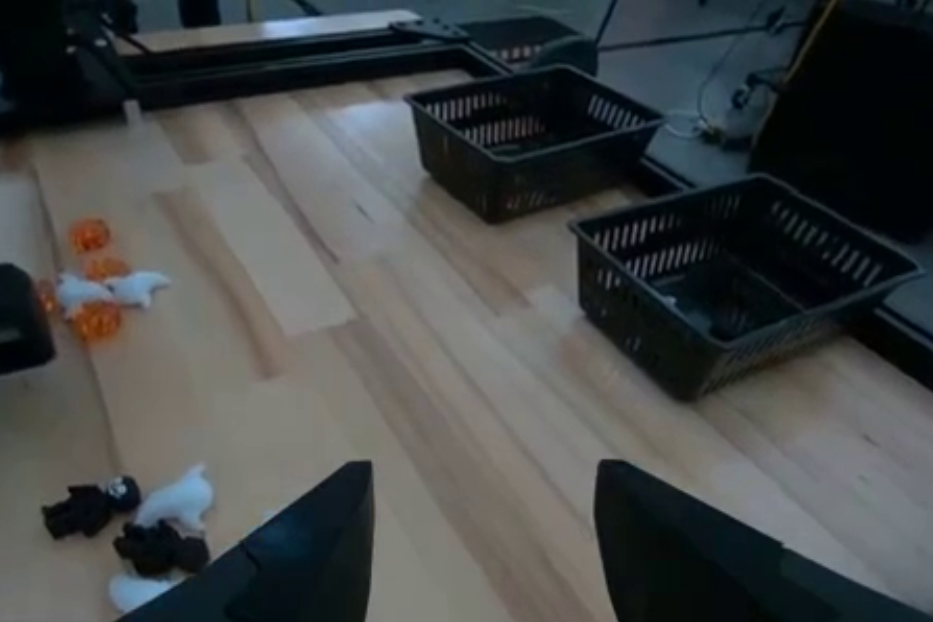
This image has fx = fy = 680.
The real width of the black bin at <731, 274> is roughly 6.5 inches.
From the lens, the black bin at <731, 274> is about 16.7 inches away.
